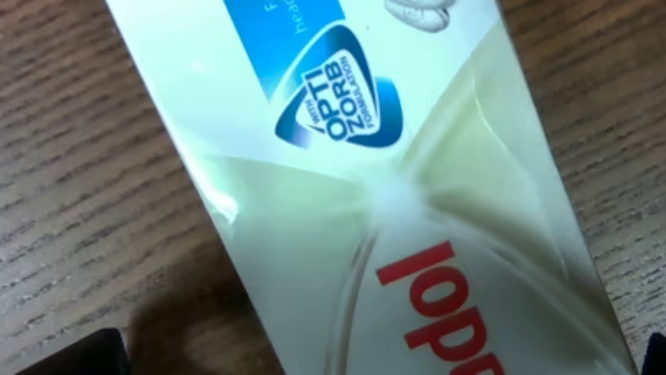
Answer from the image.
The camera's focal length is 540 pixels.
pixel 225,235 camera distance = 8 centimetres
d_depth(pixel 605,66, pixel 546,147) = 2 centimetres
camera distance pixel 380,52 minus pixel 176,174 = -3 centimetres
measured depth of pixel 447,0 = 7 centimetres
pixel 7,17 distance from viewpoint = 10 centimetres
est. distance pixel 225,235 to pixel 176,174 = 3 centimetres
